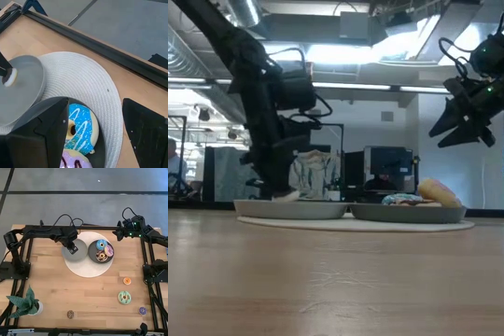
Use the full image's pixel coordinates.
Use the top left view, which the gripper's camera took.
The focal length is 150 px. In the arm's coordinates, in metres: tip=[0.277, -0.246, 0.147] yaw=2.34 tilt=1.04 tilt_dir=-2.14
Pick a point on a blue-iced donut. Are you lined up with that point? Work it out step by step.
Blue-iced donut: pixel (81, 128)
Spot straight below the gripper: (124, 153)
Gap right in the image ≈ -0.050 m
Gap up in the image ≈ 0.027 m
Image right, in the arm's axes = (cos(yaw), sin(yaw)) = (cos(2.34), sin(2.34)) = (-0.696, 0.718)
Image up, in the arm's axes = (-sin(yaw), cos(yaw)) = (-0.718, -0.696)
Move = gap right · image right + gap up · image up = -0.050 · (-0.696, 0.718) + 0.027 · (-0.718, -0.696) = (0.015, -0.055) m
Goal = tip + move = (0.277, -0.246) + (0.015, -0.055) = (0.292, -0.301) m
Distance to move = √(0.015² + (-0.055)²) = 0.057 m
Lined up (within 0.02 m)? 0.057 ≥ 0.02, so no
